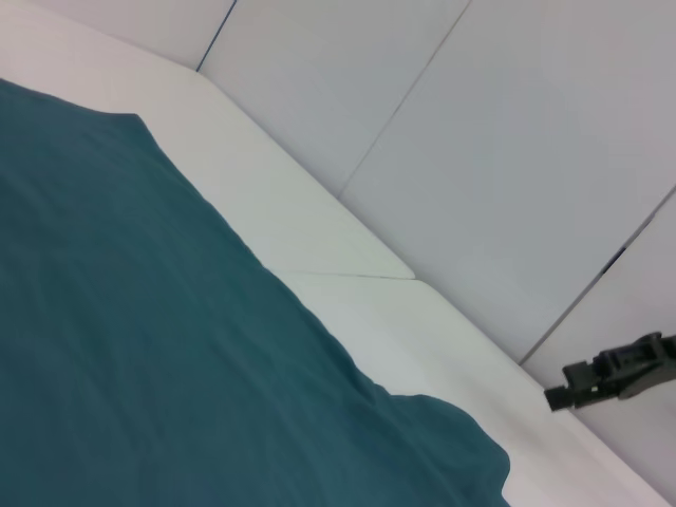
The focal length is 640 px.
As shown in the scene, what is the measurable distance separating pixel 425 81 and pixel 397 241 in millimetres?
236

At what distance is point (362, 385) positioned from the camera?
51.1 centimetres

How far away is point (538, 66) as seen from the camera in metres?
0.861

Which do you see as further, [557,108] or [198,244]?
[557,108]

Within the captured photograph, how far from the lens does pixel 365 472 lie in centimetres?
43.1

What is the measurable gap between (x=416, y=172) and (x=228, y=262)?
0.454 meters

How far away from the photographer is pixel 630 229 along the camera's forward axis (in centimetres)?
79.8

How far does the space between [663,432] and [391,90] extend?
1.927 ft

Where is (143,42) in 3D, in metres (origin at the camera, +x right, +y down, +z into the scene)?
(-0.299, -0.344, 1.036)

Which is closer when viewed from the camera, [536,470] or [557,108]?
[536,470]

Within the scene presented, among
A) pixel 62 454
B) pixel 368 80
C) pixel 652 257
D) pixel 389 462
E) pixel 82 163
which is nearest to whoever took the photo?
pixel 62 454

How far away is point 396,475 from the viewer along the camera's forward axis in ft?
1.465

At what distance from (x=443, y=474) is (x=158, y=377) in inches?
8.84

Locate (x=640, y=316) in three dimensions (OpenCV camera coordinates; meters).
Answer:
(0.376, 0.071, 0.789)

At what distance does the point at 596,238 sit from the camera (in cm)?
81.6

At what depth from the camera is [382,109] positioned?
3.210ft

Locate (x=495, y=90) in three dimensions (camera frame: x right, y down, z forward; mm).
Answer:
(227, -231, 889)

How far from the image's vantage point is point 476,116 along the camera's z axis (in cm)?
90.2

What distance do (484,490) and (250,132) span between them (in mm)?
697

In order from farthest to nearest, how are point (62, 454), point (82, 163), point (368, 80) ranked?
point (368, 80)
point (82, 163)
point (62, 454)

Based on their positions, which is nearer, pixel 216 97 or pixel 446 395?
pixel 446 395

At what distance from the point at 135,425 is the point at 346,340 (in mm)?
278

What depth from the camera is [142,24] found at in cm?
101.7
